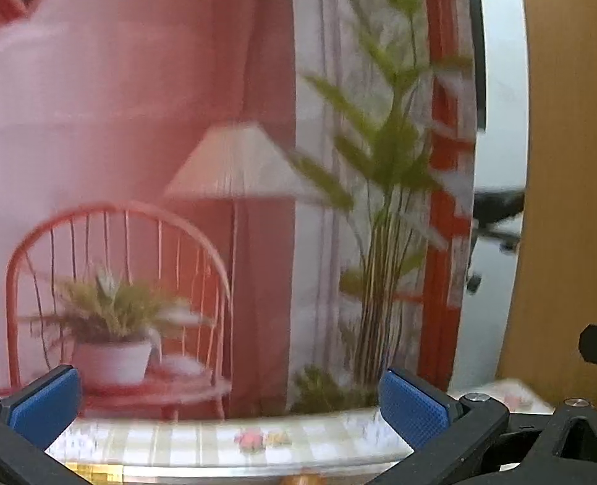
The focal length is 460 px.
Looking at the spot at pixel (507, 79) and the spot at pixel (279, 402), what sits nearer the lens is the spot at pixel (279, 402).
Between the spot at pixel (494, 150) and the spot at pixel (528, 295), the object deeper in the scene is the spot at pixel (494, 150).
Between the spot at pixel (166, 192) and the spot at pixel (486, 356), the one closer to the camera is the spot at pixel (166, 192).
